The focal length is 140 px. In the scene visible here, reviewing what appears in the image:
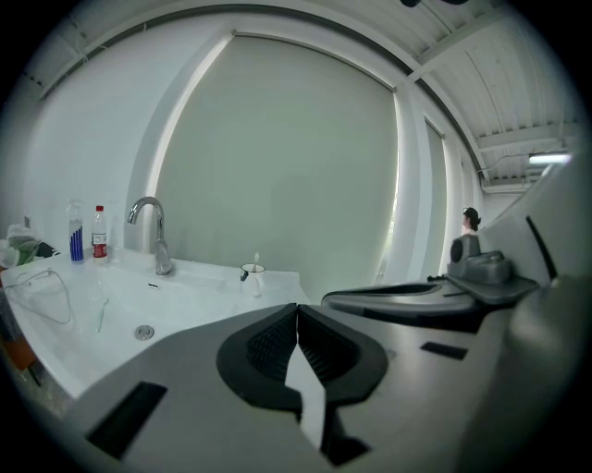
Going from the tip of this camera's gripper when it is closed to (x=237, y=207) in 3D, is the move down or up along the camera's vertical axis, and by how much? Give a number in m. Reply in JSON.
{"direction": "up", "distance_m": 0.193}

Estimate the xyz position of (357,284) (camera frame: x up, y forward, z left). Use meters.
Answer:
(-0.347, 0.924, -0.443)

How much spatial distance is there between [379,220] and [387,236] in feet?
0.529

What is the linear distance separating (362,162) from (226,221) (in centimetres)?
91.1

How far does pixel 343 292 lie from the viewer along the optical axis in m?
0.099

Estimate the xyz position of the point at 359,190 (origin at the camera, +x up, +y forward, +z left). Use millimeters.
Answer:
(294, 836, -412)

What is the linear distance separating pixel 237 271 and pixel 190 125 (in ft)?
2.612

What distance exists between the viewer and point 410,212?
851mm

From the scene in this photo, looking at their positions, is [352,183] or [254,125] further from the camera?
[352,183]

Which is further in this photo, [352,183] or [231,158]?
[352,183]

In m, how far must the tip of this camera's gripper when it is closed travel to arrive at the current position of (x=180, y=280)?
0.482

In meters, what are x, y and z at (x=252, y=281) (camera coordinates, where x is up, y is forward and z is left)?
(-0.135, 0.393, 0.130)

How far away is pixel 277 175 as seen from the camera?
0.680 m

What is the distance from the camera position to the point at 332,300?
90 mm

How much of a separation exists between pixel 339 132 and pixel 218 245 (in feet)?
3.196

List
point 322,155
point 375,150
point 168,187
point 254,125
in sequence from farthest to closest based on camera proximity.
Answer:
point 375,150 > point 322,155 > point 254,125 > point 168,187

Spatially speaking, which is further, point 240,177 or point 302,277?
point 302,277

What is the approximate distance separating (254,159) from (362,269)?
0.961 metres

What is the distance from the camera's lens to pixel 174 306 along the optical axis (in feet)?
1.073

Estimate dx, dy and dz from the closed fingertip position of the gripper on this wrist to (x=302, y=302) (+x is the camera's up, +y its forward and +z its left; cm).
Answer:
(-15.6, 30.2, -1.4)

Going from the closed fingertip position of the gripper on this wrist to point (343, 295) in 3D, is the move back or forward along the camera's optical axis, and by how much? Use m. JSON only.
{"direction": "back", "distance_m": 0.019}

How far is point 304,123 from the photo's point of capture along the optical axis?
687mm

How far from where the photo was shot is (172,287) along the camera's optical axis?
0.342m

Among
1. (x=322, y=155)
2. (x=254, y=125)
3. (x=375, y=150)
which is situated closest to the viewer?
(x=254, y=125)

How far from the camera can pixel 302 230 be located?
75.7cm

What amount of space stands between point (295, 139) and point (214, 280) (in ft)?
2.578

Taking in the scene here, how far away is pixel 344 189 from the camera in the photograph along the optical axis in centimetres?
80.4
